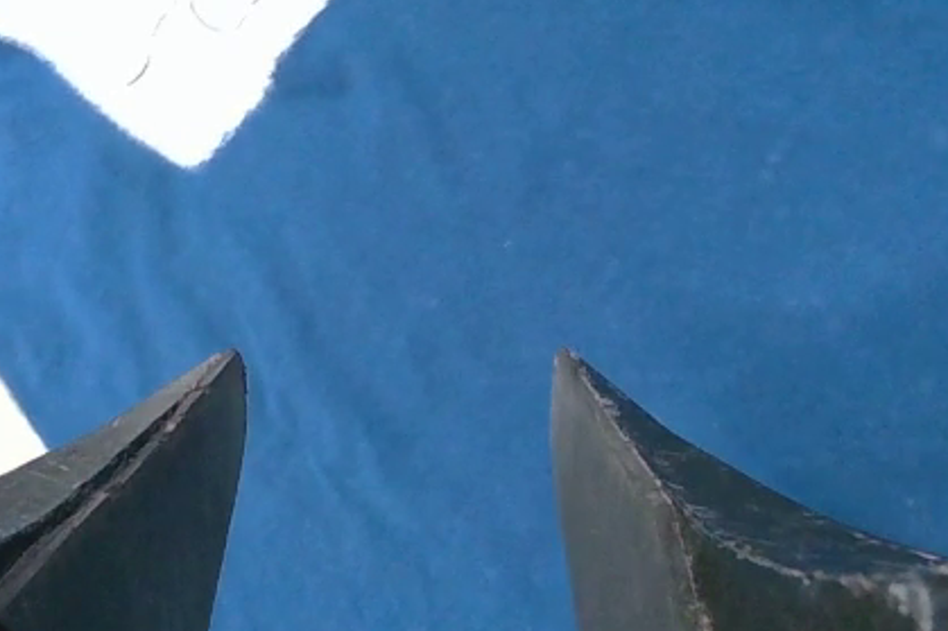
**Tell me the gap between the fingertips and the blue cloth near column 720, row 84.
(A) 33 millimeters (B) 78 millimeters (C) 119 millimeters (D) 51 millimeters**
(C) 119 millimeters

